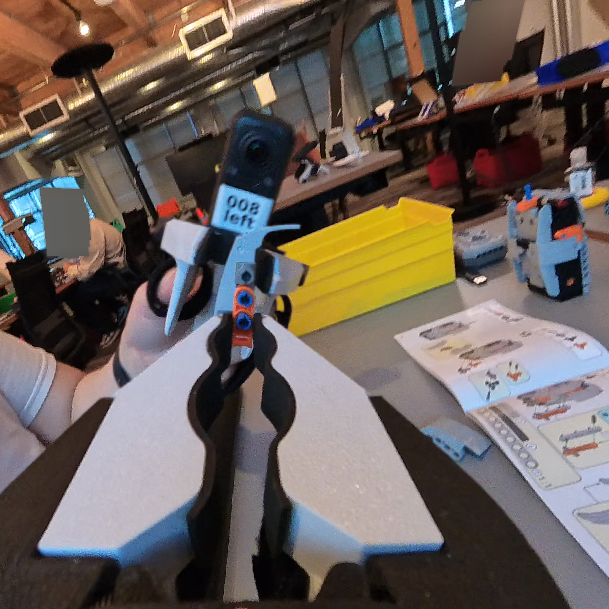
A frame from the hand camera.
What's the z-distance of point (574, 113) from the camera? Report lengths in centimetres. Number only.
302.3
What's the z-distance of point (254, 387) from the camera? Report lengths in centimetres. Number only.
53.5
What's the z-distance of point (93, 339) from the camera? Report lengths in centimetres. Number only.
364.1
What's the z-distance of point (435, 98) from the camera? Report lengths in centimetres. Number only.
458.4
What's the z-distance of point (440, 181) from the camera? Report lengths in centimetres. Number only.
471.7
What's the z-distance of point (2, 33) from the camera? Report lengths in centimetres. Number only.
432.1
